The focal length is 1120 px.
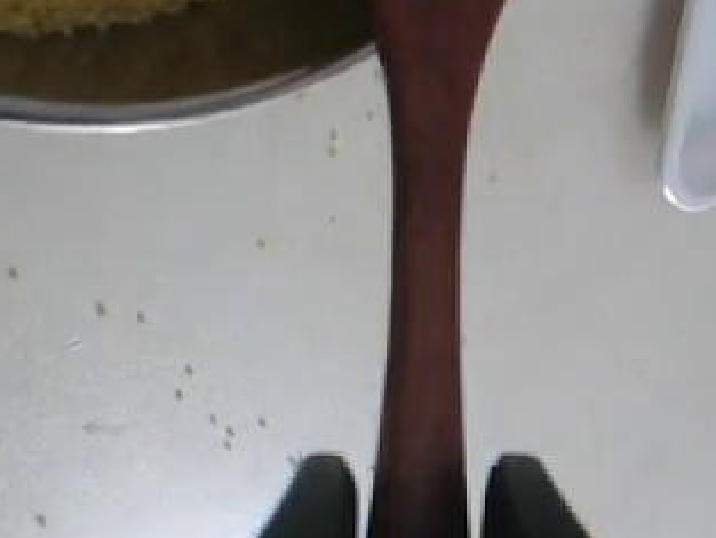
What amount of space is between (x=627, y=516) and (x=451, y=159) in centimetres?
37.6

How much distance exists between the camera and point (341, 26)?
149mm

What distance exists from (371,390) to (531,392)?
0.075 m

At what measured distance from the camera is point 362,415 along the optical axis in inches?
12.15

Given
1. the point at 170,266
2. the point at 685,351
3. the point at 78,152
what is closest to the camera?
the point at 78,152

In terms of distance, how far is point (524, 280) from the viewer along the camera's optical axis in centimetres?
32.2

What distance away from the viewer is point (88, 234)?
0.221 meters

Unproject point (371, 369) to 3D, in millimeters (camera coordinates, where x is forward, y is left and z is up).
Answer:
(301, -4, -27)

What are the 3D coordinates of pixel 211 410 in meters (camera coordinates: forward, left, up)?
(0.271, 0.034, -0.034)

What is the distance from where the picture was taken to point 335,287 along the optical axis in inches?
10.76

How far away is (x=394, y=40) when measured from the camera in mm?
127

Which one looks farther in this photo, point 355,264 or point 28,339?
point 355,264

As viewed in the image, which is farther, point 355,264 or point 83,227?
point 355,264

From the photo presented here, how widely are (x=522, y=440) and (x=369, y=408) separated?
8.4 centimetres

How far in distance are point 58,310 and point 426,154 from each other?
0.420ft

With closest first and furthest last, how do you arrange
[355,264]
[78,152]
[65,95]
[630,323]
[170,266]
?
[65,95] < [78,152] < [170,266] < [355,264] < [630,323]

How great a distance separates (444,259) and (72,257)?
0.411 ft

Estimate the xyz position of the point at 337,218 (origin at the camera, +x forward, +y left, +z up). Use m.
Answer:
(0.260, 0.005, 0.012)

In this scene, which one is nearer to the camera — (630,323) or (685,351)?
(630,323)

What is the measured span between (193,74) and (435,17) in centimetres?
3.2

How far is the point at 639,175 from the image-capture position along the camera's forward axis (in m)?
0.329

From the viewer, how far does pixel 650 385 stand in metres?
0.410

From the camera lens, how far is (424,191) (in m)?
0.117
